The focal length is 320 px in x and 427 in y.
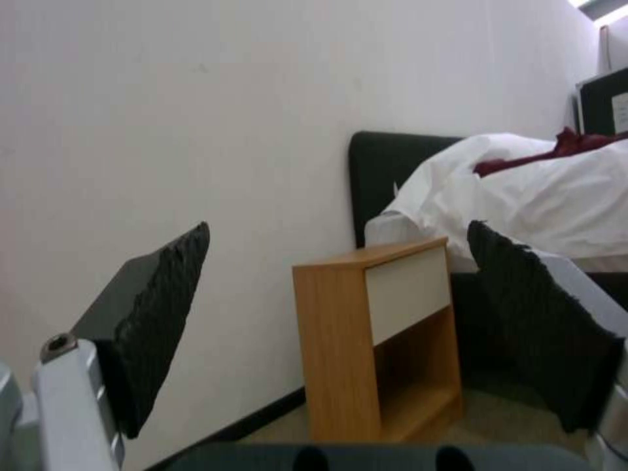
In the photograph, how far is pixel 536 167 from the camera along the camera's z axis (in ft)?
2.903

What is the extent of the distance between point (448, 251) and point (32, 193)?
115.8 cm

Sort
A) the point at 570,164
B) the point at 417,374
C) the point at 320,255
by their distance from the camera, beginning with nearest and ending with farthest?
the point at 570,164 < the point at 417,374 < the point at 320,255

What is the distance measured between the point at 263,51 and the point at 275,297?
69.9cm

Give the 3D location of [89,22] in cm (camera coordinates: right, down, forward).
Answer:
(-63.4, -44.7, 89.3)

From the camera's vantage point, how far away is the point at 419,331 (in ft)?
3.422

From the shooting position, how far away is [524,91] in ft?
8.496

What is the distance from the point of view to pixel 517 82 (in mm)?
2508

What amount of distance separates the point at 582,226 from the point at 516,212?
0.477 ft

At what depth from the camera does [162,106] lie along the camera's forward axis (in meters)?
0.992

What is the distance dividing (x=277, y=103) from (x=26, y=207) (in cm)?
79.8

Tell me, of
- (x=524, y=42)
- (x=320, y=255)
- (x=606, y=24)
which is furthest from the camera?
(x=606, y=24)

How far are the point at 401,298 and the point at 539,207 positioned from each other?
0.406 meters

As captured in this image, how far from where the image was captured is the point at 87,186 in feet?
2.836

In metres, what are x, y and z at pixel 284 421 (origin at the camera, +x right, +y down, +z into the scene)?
(-0.107, 0.495, 1.123)

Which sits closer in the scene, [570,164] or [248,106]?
[570,164]

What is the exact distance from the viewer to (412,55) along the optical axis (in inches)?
68.25

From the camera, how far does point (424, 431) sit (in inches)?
34.41

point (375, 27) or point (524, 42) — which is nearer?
point (375, 27)

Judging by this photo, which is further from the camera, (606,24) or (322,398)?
(606,24)

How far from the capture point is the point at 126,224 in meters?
0.913

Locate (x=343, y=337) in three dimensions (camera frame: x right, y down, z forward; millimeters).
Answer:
(72, 199, 821)

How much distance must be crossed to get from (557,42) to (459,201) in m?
3.123
